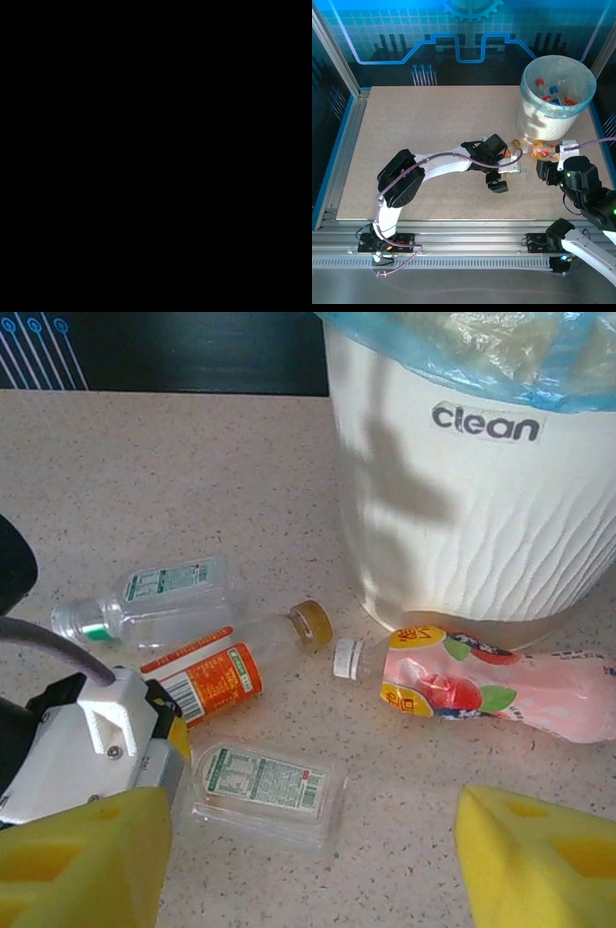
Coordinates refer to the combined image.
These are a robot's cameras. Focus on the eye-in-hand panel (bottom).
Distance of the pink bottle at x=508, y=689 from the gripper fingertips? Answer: 11 inches
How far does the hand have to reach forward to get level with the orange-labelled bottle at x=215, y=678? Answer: 10 inches
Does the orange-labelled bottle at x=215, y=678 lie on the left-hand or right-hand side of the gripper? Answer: left
